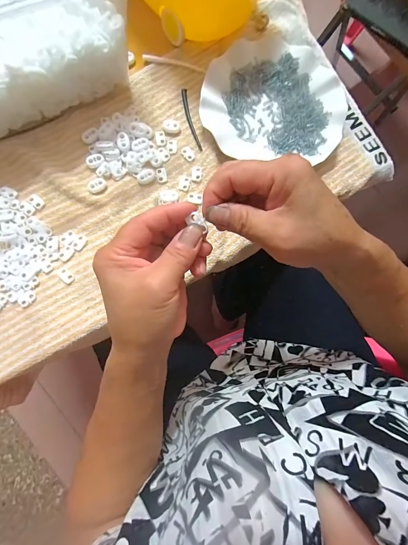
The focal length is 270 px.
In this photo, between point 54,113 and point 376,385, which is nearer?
point 376,385

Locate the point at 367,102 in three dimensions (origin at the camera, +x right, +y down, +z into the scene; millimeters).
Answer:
(597, -620, 1004)

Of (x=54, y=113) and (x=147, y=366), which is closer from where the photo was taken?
(x=147, y=366)

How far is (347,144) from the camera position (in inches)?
14.94

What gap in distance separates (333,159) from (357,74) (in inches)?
35.03

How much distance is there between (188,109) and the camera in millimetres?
363

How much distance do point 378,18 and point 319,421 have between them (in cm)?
64.3

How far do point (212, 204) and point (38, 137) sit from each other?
0.27 m

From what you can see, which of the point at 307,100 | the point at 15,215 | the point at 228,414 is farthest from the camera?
the point at 307,100

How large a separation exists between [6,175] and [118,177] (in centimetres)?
13.1

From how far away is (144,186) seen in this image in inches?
13.55

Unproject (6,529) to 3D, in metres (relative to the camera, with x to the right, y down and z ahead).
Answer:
(-0.516, 0.670, 0.718)

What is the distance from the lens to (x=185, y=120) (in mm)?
361

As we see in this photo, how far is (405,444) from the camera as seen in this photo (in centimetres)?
17.1

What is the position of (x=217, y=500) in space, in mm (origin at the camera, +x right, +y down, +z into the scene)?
(9, 150, 182)

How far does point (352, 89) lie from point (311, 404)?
3.983ft

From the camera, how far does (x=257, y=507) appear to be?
7.08 inches

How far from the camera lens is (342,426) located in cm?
19.6

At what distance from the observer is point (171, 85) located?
1.198 feet

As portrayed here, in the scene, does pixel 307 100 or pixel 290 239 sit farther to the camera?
pixel 307 100

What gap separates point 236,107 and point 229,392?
35.4 centimetres

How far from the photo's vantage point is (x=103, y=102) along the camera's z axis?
34.8 centimetres

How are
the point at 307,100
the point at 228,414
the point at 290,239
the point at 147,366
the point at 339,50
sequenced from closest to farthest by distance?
the point at 290,239
the point at 147,366
the point at 228,414
the point at 307,100
the point at 339,50
